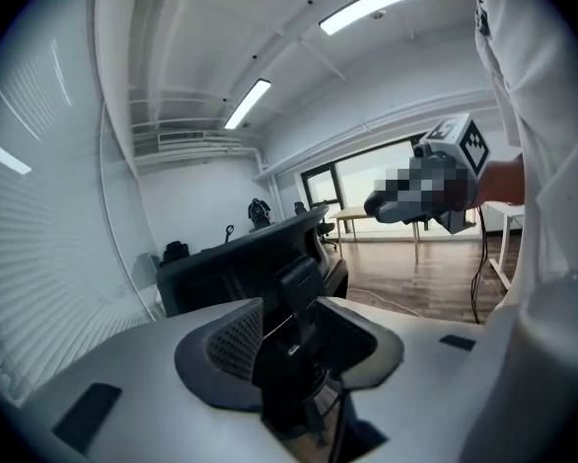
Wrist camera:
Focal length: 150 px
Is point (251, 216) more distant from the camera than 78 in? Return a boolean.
True
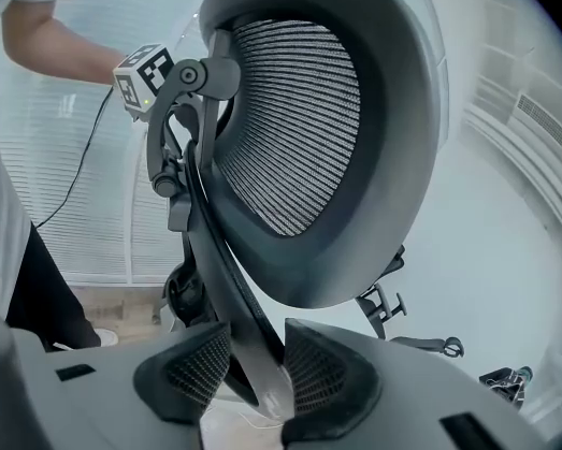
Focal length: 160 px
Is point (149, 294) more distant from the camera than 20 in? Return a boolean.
True
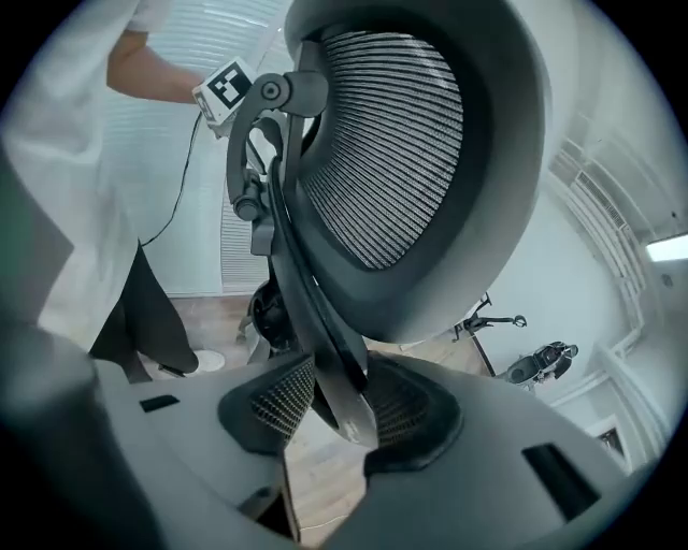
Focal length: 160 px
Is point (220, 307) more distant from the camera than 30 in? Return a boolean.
True
